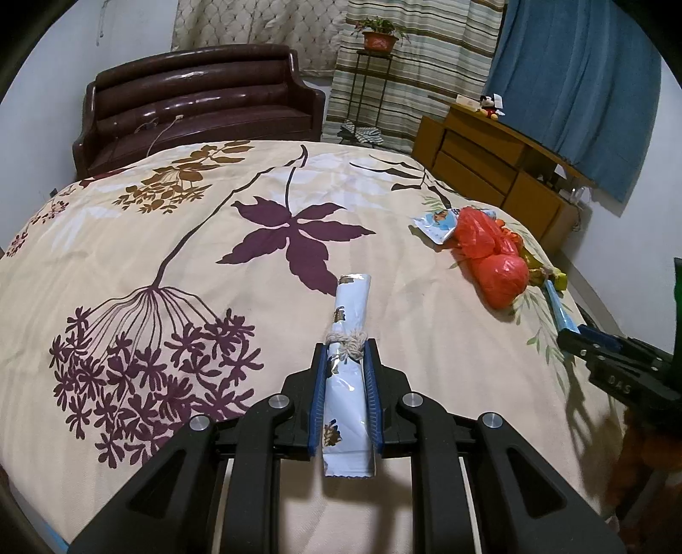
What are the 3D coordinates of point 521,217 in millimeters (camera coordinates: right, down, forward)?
(1019, -402, 1229)

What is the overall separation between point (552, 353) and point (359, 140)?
224.2cm

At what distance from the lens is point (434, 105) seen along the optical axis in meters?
1.86

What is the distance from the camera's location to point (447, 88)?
1.70 metres

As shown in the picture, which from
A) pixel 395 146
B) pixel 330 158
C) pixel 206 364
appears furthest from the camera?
pixel 395 146

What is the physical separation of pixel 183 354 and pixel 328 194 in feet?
0.68

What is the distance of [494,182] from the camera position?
1336mm

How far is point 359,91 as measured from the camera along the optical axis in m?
1.86

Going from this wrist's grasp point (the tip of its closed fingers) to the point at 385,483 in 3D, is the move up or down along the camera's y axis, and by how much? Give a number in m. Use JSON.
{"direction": "down", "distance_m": 0.059}

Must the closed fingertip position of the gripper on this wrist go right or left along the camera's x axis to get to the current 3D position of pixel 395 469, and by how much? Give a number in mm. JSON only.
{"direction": "right", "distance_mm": 25}

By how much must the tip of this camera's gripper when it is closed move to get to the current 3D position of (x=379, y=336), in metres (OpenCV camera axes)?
(0.021, -0.004, 0.028)

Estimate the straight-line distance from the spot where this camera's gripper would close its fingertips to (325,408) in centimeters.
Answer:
4.1

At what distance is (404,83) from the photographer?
5.832 feet

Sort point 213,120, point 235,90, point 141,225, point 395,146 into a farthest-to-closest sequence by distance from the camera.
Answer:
1. point 395,146
2. point 235,90
3. point 213,120
4. point 141,225

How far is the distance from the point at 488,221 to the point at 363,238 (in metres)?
0.12

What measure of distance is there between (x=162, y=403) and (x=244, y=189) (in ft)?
0.73

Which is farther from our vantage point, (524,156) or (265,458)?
(524,156)

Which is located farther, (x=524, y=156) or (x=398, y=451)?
(x=524, y=156)

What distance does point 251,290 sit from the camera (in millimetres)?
164

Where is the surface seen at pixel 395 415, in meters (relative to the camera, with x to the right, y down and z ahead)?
(0.015, 0.039, 0.072)

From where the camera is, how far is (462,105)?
1.40 m

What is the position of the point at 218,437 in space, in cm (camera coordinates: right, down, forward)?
(-3.8, 4.5, 6.3)

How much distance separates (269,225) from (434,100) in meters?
2.44

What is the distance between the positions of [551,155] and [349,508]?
1.58 m

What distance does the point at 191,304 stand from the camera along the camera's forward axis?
0.15 meters

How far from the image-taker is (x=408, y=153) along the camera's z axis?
227.2 cm
